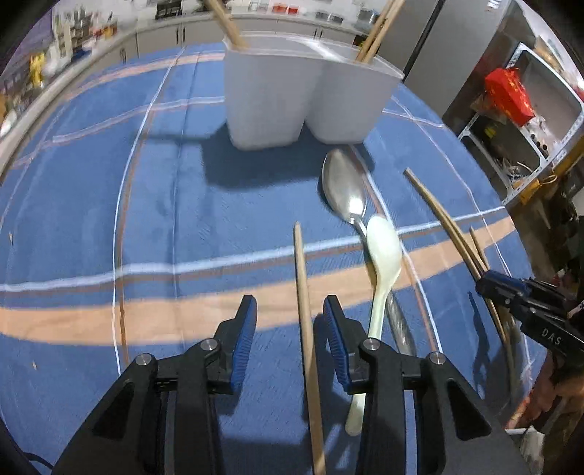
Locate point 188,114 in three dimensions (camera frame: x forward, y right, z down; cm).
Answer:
(19.8, -11.3, -14.2)

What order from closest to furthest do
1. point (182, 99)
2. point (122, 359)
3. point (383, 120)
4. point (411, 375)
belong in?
point (411, 375)
point (122, 359)
point (182, 99)
point (383, 120)

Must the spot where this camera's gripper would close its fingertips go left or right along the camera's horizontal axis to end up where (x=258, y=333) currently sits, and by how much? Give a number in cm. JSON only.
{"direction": "left", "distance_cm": 1.8}

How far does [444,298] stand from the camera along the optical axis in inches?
6.16

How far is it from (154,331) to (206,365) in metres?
0.064

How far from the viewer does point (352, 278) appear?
150 mm

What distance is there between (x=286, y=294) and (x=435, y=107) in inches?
62.86

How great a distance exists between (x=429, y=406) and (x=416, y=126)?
38.6 cm

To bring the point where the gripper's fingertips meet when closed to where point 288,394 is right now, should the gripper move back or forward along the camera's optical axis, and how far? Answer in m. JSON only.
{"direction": "back", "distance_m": 0.022}

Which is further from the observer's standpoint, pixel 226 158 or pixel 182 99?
pixel 182 99

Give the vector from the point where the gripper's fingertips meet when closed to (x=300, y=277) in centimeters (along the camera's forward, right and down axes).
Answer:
(1.1, 0.6, -1.3)

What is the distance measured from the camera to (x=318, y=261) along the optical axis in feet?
0.495

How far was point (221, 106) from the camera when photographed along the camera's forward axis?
214 millimetres

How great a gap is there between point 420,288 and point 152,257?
0.198 metres

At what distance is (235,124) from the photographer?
0.530 feet

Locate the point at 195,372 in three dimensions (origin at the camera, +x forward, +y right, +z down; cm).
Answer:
(6.2, -3.2, 4.3)

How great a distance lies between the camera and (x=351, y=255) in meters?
0.157

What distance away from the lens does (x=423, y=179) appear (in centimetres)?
22.3

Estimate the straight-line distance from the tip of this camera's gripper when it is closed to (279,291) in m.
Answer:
0.011

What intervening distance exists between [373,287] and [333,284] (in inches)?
1.22

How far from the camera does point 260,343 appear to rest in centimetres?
12.0

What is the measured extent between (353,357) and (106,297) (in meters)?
0.149

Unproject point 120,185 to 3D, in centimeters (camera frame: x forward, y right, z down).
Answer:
(14.4, -14.3, -4.9)

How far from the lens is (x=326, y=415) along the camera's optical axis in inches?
4.16

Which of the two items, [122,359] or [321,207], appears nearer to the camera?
[122,359]

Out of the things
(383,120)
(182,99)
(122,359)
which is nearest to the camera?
(122,359)

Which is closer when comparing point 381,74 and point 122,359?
point 122,359
